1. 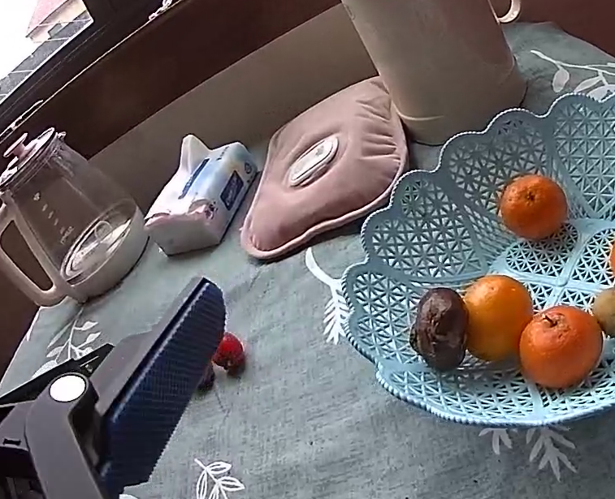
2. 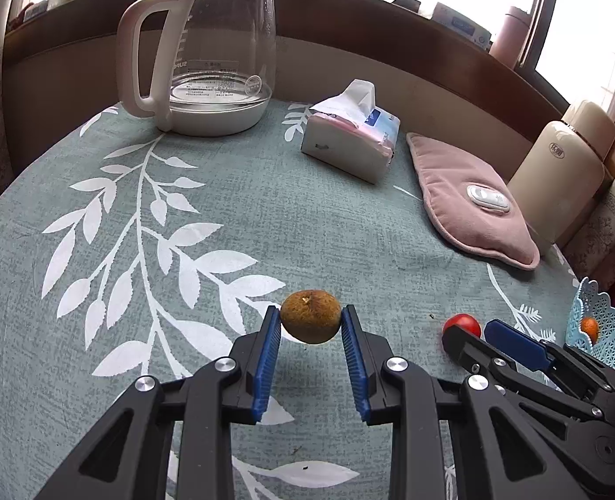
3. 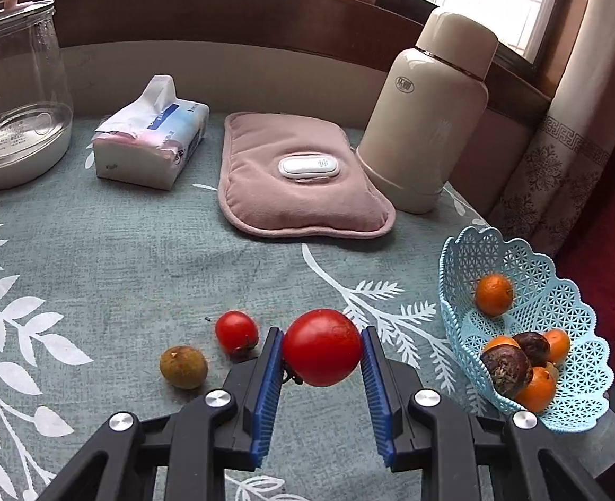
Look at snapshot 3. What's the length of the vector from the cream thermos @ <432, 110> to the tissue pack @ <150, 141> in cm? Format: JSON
{"value_cm": 28.6}

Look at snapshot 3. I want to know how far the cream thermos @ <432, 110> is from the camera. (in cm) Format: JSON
{"value_cm": 30.8}

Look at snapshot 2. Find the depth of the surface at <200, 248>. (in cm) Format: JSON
{"value_cm": 16.4}

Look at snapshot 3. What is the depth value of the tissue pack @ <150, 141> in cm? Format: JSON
{"value_cm": 26.8}

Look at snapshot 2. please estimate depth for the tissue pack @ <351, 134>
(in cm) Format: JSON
{"value_cm": 24.8}

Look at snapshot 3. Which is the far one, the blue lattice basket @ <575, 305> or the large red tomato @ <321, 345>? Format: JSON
{"value": "blue lattice basket"}

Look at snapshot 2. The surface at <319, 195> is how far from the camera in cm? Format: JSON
{"value_cm": 22.4}

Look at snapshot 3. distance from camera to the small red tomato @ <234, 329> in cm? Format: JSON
{"value_cm": 18.7}

